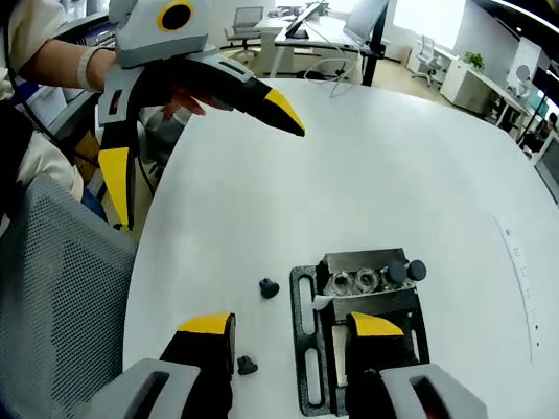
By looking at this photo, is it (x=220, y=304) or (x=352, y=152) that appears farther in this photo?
(x=352, y=152)

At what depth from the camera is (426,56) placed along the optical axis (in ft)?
9.356

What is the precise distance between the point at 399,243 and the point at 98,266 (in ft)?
1.184

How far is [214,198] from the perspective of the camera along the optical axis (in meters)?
0.276

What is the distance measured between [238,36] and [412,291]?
381.0 cm

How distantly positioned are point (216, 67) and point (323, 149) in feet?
0.719

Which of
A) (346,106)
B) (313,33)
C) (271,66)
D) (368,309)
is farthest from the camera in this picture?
(271,66)

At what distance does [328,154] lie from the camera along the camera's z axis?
333mm

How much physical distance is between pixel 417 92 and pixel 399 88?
374 millimetres

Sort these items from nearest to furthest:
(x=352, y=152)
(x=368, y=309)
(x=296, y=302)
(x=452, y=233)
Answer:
1. (x=368, y=309)
2. (x=296, y=302)
3. (x=452, y=233)
4. (x=352, y=152)

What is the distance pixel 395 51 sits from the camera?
3393mm

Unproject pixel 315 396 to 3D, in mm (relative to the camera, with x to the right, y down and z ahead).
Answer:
(30, 167, 144)

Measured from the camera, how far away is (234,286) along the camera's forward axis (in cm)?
20.9

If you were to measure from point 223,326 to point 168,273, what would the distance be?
0.159 metres

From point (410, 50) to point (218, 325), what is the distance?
5.568 meters

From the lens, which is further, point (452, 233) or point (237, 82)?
point (452, 233)

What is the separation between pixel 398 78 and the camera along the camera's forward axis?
117.38 inches

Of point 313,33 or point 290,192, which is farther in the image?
point 313,33

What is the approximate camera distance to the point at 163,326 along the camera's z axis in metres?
0.179

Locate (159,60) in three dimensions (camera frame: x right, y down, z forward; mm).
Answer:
(-100, -123, 131)

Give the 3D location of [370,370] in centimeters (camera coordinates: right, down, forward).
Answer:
(3.1, 5.6, 5.7)

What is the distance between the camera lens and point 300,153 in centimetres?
33.1

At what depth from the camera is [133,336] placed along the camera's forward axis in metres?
0.167
